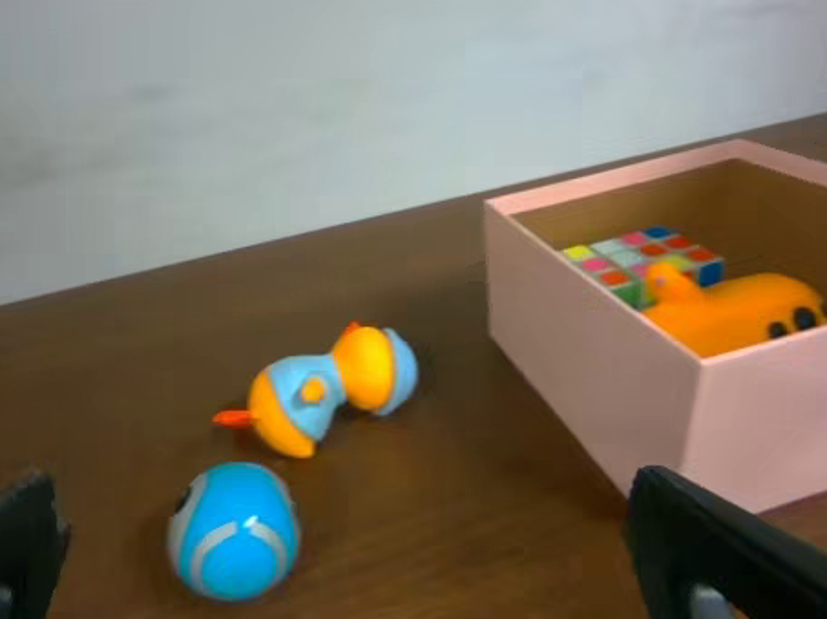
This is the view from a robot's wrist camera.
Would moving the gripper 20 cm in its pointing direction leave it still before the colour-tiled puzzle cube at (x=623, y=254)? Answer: yes
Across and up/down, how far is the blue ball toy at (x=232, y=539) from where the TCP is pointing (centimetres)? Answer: left by 4.8 cm; down by 12.9 cm
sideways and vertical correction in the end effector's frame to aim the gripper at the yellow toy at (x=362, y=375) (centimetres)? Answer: right by 0.8 cm; down by 12.4 cm
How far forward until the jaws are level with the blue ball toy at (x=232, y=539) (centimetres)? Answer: 10.5 cm
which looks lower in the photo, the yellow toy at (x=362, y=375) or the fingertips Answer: the fingertips
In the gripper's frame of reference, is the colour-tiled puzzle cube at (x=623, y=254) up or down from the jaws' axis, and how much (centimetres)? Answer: down by 7.2 cm
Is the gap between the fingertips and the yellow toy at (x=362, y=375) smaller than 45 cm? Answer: yes
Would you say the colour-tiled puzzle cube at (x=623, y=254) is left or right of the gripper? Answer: right
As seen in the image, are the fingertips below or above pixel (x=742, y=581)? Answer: above
